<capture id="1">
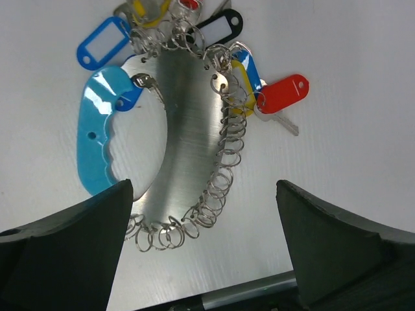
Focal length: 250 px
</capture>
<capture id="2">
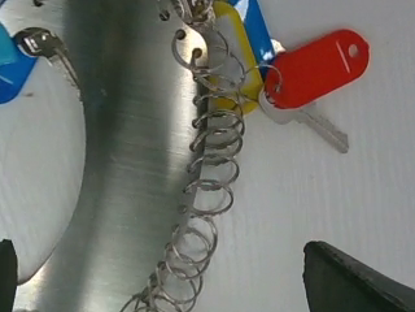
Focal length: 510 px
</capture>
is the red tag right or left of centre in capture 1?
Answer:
Right.
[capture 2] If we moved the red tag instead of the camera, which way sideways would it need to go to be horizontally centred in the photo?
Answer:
Left.
